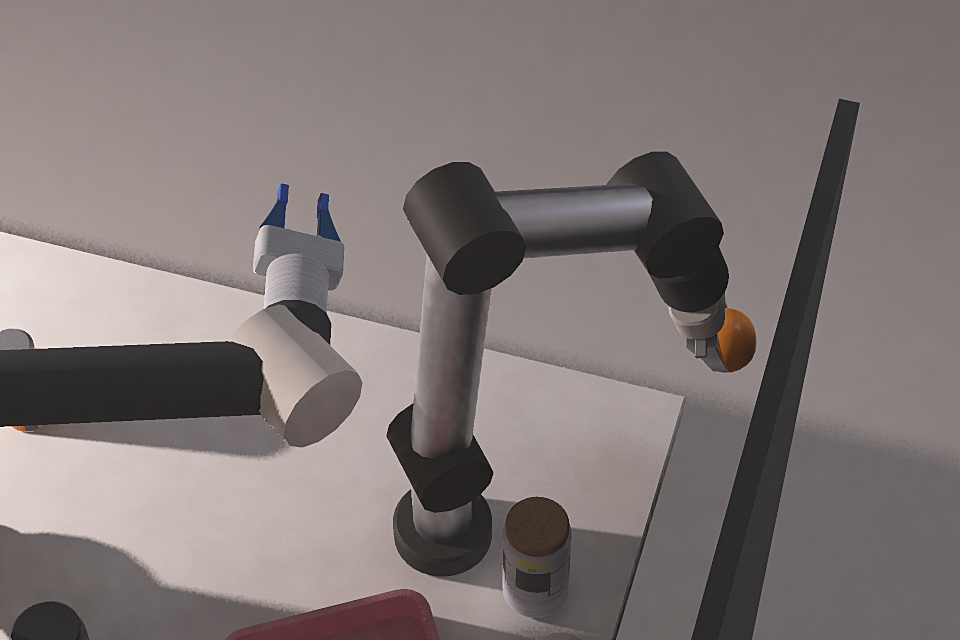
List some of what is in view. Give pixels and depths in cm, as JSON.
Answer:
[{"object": "jar", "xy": [536, 557], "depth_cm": 212.5}]

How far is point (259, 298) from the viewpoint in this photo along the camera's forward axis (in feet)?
8.15

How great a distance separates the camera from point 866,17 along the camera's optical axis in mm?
3997

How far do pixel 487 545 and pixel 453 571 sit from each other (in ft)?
0.15

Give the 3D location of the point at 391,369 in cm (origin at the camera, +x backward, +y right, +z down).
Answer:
(-242.1, -10.3, 5.7)

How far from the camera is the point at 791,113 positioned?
12.635 feet

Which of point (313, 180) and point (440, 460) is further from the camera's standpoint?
point (313, 180)

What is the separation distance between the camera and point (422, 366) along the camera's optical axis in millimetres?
2015

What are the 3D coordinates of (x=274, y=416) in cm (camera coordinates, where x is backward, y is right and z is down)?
(-207.5, -20.4, 9.6)

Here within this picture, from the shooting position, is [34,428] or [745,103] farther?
[745,103]

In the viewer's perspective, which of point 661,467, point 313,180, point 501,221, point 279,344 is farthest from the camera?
point 313,180

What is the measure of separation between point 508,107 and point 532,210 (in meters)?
2.01

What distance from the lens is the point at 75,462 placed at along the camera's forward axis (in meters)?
2.35

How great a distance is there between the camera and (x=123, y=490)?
7.627ft

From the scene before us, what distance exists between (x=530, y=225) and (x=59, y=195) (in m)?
2.04

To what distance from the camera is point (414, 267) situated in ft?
11.95

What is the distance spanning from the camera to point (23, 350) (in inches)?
80.99

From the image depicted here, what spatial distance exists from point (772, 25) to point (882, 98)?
0.27 m
